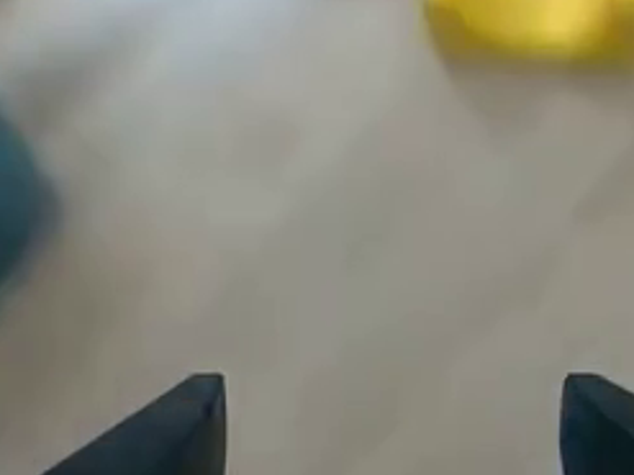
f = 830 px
The camera sees the spot at pixel (232,378) at a depth of 24.4 cm.
Measured in 3D, the distance from the spot at pixel (576,237) to the spot at pixel (232,378) is 10.6 cm.
The spot at pixel (186,299) is at a depth of 25.9 cm.
The distance between the lens and the spot at pixel (417,329) is 23.2 cm.
